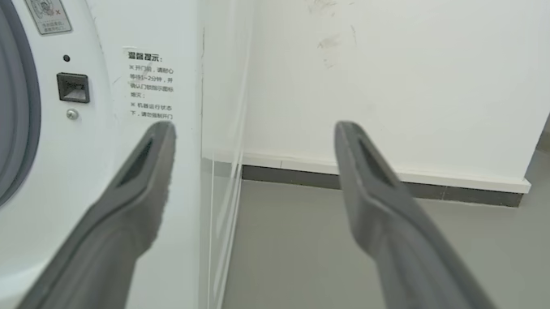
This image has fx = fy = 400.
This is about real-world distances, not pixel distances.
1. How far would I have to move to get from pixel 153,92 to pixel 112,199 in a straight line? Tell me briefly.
19.5 cm or so.
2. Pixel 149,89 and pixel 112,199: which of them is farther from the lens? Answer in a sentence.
Pixel 149,89 is farther.
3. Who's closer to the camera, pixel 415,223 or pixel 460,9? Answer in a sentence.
Pixel 415,223 is closer.
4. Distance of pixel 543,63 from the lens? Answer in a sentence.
It's about 83.8 cm away.
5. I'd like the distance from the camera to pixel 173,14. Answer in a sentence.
I'd estimate 23.7 cm.
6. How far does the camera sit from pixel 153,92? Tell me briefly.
26.5 cm or so.
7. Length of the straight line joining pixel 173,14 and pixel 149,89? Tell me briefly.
roughly 5.5 cm
